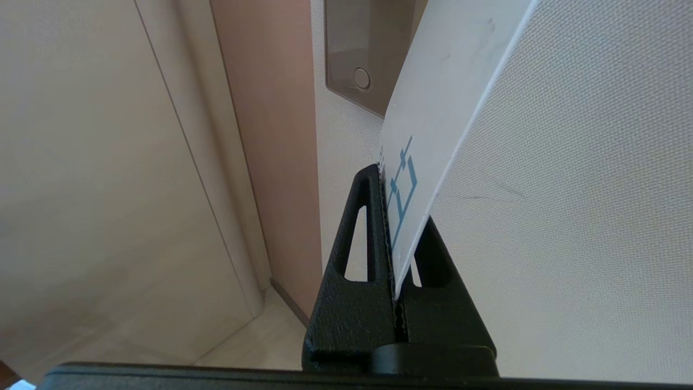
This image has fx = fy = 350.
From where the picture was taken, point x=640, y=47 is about 14.0 cm away.
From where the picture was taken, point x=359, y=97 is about 24.9 cm away.
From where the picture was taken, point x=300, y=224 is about 68.8 cm away.
